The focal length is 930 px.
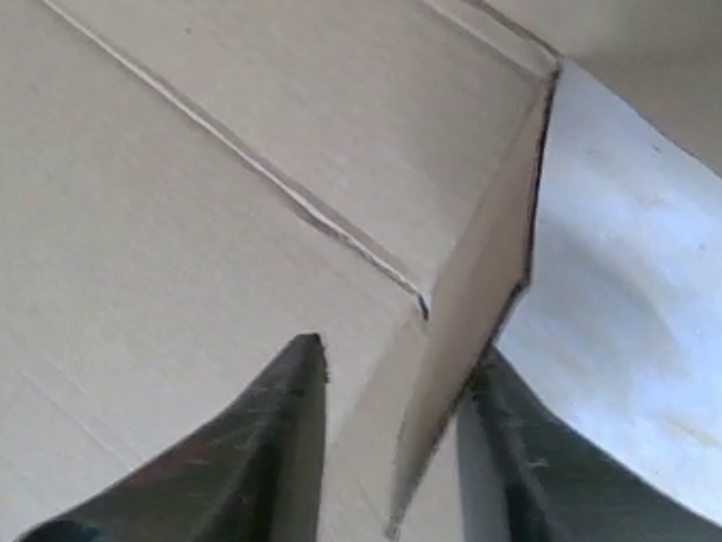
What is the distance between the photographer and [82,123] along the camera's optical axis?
0.228 m

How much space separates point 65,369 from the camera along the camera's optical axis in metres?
0.258

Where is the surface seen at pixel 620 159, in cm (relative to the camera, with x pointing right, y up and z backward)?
(4.5, 1.9, -15.8)

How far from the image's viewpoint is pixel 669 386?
0.213 m

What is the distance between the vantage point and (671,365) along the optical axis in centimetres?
20.4

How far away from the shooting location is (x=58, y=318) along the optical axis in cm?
25.3

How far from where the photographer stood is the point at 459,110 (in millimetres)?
172

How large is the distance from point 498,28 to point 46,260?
14.6 cm

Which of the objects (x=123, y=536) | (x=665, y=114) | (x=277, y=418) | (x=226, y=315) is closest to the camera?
(x=123, y=536)

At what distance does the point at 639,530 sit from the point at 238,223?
14.9 cm

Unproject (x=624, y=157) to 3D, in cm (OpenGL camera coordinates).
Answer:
(4.6, 2.0, -15.7)

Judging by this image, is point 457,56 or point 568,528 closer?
point 568,528

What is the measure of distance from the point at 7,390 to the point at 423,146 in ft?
0.522

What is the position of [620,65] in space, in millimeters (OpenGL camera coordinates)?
(40, 31, -138)

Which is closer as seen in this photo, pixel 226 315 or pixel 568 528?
pixel 568 528

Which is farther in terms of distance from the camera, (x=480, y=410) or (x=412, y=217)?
(x=412, y=217)

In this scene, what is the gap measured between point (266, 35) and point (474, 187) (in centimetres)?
5.5

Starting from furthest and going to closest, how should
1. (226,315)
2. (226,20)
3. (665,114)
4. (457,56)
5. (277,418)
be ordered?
(226,315) → (226,20) → (457,56) → (665,114) → (277,418)

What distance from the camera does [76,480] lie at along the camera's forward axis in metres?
0.268

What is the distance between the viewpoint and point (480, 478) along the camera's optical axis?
10.7 centimetres

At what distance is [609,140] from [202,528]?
107 millimetres

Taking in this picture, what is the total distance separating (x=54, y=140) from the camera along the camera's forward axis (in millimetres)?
235
